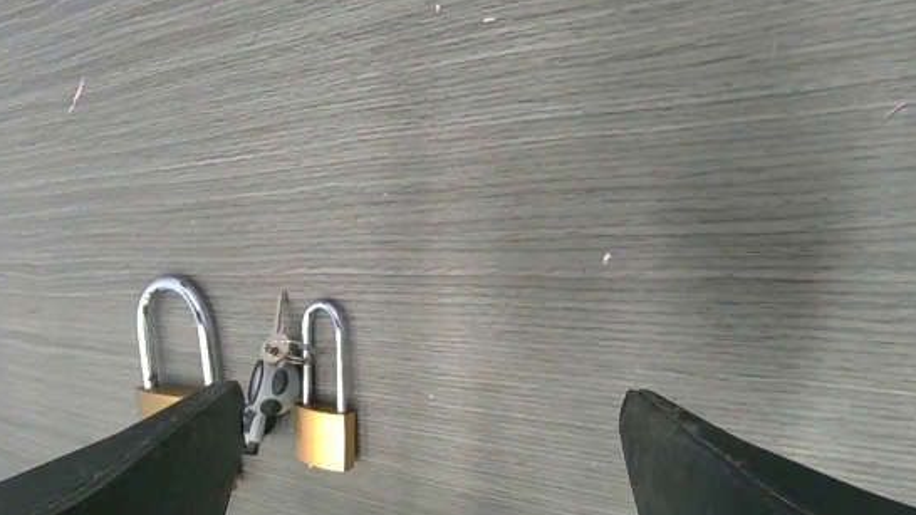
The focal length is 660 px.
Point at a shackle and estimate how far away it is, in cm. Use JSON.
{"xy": [324, 306], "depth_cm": 28.1}
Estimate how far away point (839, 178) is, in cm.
17.7
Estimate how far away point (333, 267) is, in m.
0.28
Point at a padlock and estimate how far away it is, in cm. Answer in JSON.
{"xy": [324, 428], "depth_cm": 28.3}
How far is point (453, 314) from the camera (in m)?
0.25
